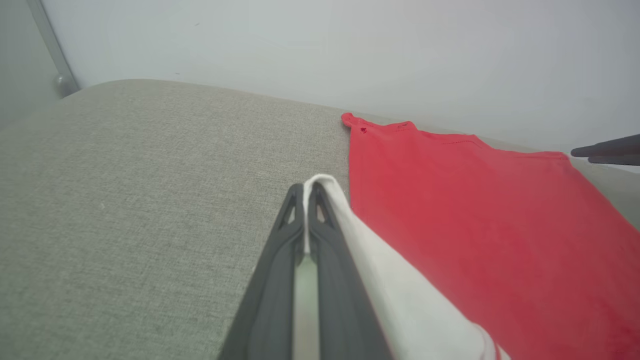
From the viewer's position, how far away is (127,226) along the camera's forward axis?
173mm

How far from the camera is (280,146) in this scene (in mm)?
270

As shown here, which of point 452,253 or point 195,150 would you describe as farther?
point 195,150

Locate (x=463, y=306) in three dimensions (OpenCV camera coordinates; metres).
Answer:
(0.100, 0.092, 0.164)

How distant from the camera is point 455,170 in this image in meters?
0.288

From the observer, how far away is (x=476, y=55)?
472 mm

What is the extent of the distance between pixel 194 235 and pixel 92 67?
0.649m

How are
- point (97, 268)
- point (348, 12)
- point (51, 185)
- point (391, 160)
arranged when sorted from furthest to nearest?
1. point (348, 12)
2. point (391, 160)
3. point (51, 185)
4. point (97, 268)

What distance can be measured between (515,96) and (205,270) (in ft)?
2.156

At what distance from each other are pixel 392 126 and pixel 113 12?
594 mm

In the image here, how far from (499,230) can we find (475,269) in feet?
0.206

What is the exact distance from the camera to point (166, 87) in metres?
0.356

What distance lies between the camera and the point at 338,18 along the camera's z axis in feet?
1.487

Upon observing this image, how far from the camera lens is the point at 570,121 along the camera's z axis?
1.762ft

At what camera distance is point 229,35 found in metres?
0.486

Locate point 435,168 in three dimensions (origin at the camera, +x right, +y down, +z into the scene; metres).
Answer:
(0.137, -0.005, 0.284)

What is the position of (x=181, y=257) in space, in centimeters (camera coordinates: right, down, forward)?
(-9.2, 5.7, 16.2)

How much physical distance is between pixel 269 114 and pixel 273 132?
52 mm

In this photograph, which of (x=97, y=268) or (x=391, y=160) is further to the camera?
(x=391, y=160)

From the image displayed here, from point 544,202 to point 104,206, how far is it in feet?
1.401

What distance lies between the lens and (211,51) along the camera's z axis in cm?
50.8

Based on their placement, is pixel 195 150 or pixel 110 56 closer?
pixel 195 150

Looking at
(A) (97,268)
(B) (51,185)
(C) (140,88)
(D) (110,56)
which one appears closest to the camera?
(A) (97,268)
